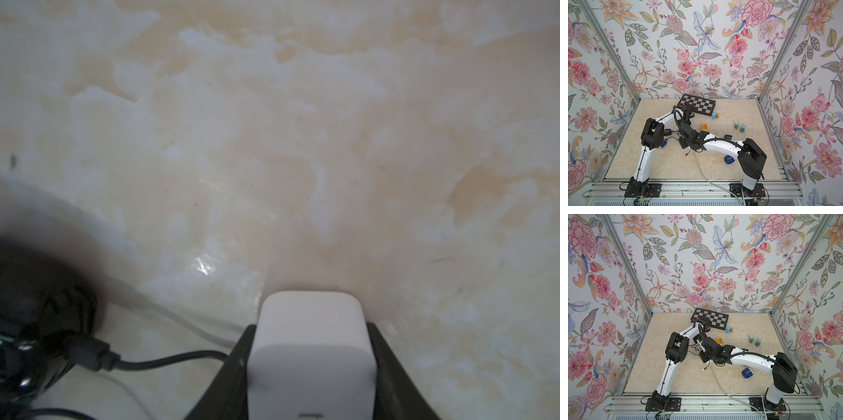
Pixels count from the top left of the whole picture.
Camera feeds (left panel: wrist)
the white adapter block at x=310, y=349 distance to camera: 6.9 cm
